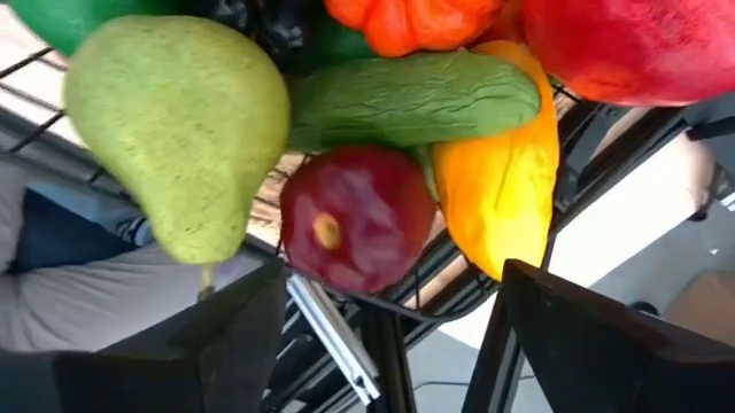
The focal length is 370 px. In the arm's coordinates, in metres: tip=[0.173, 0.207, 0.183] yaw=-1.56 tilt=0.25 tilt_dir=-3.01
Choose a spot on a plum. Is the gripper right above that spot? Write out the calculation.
Plum: pixel (357, 218)
Where the gripper would land: (387, 184)
Offset right in the picture ≈ -0.012 m
Offset up in the picture ≈ -0.011 m
Picture right, in the arm's axes = (cos(yaw), sin(yaw)) = (cos(-1.56), sin(-1.56)) = (0.011, -1.000)
Picture up, in the arm's axes = (-sin(yaw), cos(yaw)) = (1.000, 0.011)
Move = offset right × picture right + offset up × picture up = -0.012 × (0.011, -1.000) + (-0.011) × (1.000, 0.011) = (-0.011, 0.012) m
Target = tip + move = (0.173, 0.207) + (-0.011, 0.012) = (0.162, 0.219) m
Distance to move = √((-0.011)² + 0.012²) = 0.016 m
Lined up (within 0.02 m)? 0.016 < 0.02, so yes
